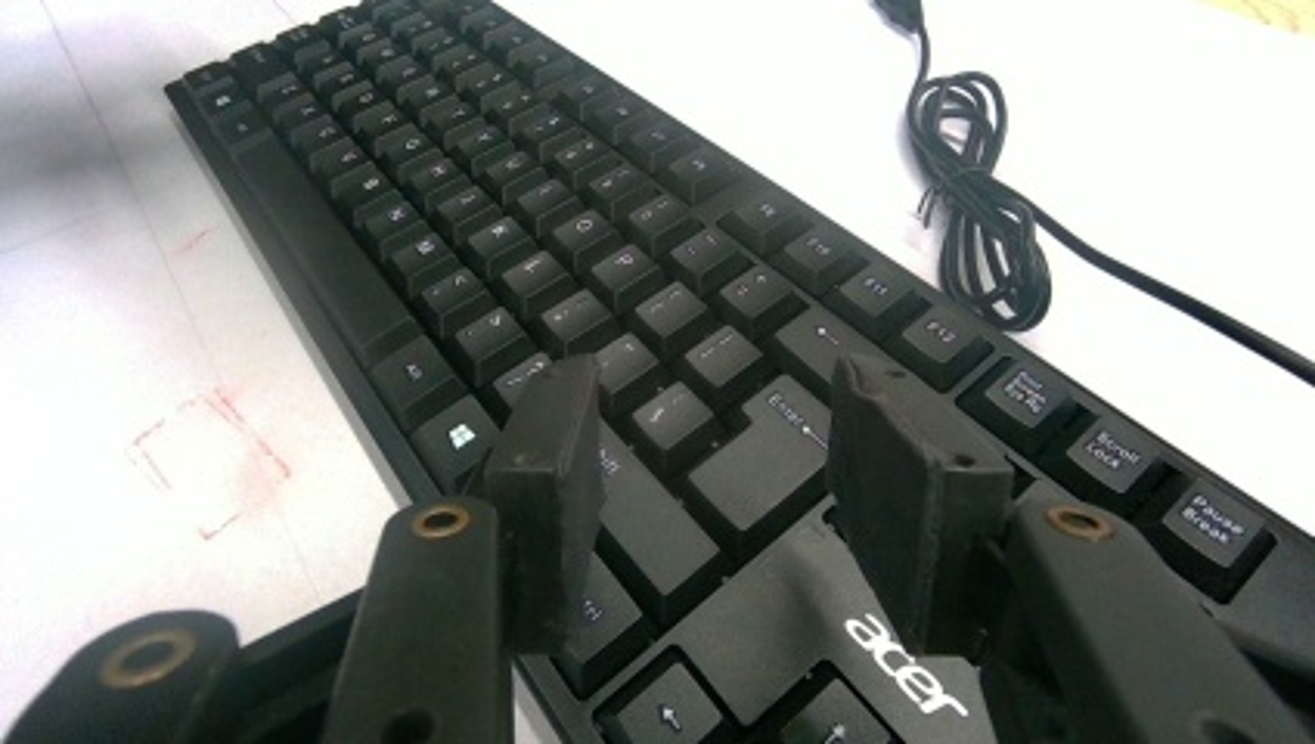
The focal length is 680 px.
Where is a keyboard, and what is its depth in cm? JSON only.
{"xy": [503, 224], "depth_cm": 18.7}
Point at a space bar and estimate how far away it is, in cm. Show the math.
Pixel: (370, 317)
Edges: (299, 262), (346, 231)
Span in the image = √((346 - 299)² + (262 - 231)²) = 56 px
Real span ≈ 1.5 cm
Depth = focal length × real span / span in the image = 680 × 1.5 / 56 = 18.2 cm
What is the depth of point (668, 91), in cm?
26.1
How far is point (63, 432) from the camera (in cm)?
18.0
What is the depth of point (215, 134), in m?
0.237
